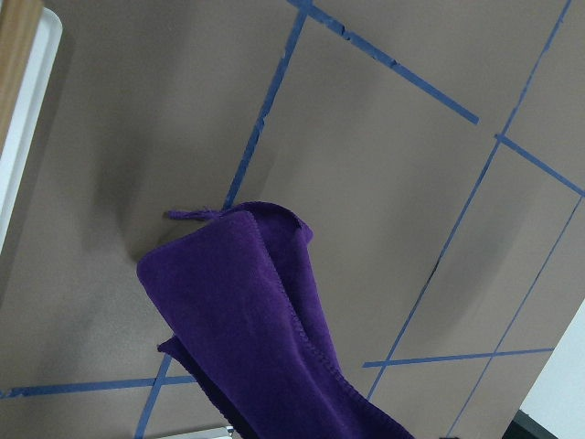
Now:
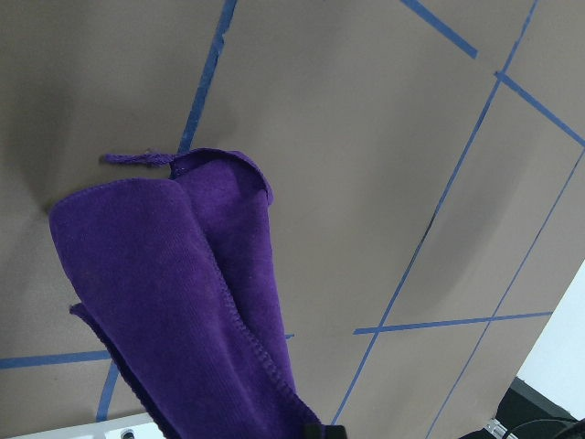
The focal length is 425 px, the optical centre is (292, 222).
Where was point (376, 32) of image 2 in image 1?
[390, 108]
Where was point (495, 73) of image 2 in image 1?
[495, 135]
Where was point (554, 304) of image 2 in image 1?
[555, 341]
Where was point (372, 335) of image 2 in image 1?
[380, 368]
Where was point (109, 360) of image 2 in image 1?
[151, 387]
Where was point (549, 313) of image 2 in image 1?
[550, 349]
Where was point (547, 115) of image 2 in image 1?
[544, 169]
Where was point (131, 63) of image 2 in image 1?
[190, 143]
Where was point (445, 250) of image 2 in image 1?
[449, 290]
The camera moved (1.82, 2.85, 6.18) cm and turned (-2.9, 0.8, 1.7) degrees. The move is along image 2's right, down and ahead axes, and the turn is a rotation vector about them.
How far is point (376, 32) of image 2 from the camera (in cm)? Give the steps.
Same point in image 1: (390, 108)
Lens distortion: small
With the camera's turn undone = (390, 108) rotated by (2.9, -0.8, -1.7) degrees = (381, 82)
Disparity in y = 82 - 32 = 50 px
Pixels from centre = 82 - 222 = -140 px
Depth = (focal length * move down - pixels from centre * move ahead) / disparity = (425 * 2.85 - (-140) * 6.18) / 50 = (1211.25 - (-865.2)) / 50 = 2076.45 / 50 = 41.5 cm
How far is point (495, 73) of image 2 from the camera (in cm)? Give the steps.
Same point in image 1: (495, 135)
Lens distortion: small
With the camera's turn undone = (495, 135) rotated by (2.9, -0.8, -1.7) degrees = (487, 107)
Disparity in y = 107 - 73 = 34 px
Pixels from centre = 107 - 222 = -115 px
Depth = (focal length * move down - pixels from centre * move ahead) / disparity = (425 * 2.85 - (-115) * 6.18) / 34 = (1211.25 - (-710.7)) / 34 = 1921.95 / 34 = 56.5 cm
